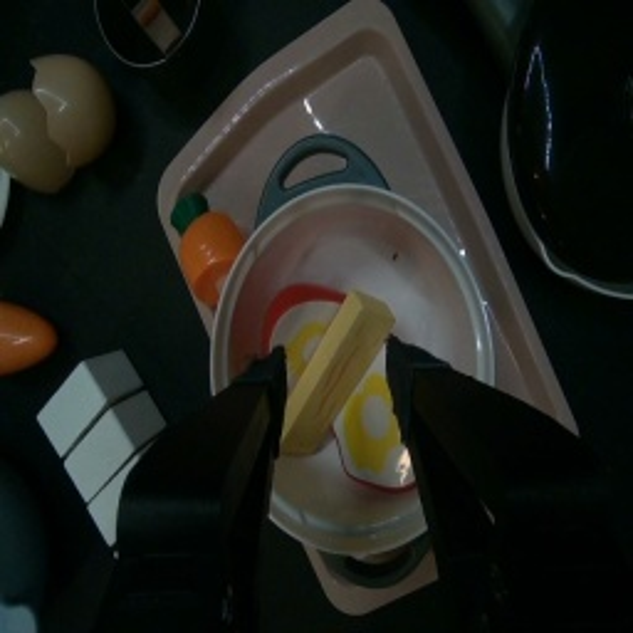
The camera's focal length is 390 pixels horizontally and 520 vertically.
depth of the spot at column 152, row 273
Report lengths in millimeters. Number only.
248
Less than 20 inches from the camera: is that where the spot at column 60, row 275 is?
yes
